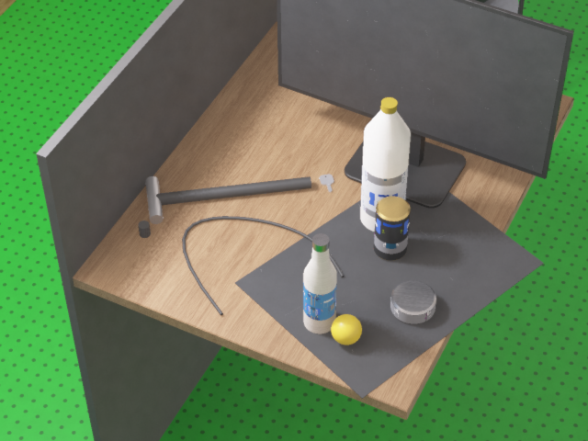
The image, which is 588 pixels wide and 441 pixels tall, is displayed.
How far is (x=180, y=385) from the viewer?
3.406 meters

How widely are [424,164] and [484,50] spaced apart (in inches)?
15.14

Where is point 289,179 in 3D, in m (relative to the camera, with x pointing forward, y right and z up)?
(2.797, -0.008, 0.084)

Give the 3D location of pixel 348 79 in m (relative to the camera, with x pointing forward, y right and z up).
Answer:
(2.749, 0.110, 0.284)

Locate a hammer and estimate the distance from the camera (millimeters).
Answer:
[215, 193], 2776 millimeters

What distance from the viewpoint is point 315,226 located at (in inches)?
107.97

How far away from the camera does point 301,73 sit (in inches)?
110.32

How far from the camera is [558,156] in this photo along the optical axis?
4072 millimetres

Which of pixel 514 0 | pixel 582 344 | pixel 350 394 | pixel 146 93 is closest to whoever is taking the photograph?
pixel 350 394

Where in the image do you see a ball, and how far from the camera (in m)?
[346, 329], 2.498 m

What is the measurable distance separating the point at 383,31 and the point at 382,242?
405 millimetres

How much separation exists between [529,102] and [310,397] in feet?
3.979

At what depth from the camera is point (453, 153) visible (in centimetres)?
286.5

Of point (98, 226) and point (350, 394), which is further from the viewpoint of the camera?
point (98, 226)

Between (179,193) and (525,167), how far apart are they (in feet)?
2.278

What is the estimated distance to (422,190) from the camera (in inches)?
109.95

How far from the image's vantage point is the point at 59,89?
14.059 feet

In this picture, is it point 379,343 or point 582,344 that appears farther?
point 582,344

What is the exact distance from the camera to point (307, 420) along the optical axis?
3.437 meters
